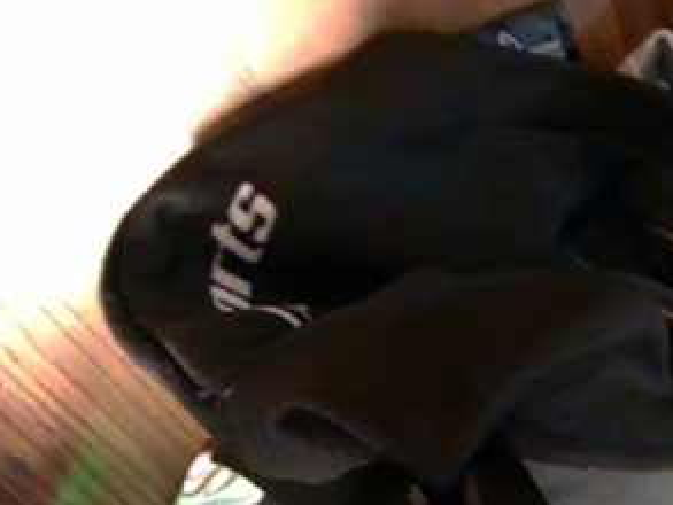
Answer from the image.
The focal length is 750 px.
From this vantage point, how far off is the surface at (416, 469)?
3.1 in.
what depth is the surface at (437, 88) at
6.2 in.
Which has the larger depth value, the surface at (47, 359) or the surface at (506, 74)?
The surface at (47, 359).
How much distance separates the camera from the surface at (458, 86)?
6.1 in.
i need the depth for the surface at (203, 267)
6.6 in.
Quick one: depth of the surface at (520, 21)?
6.1 in.
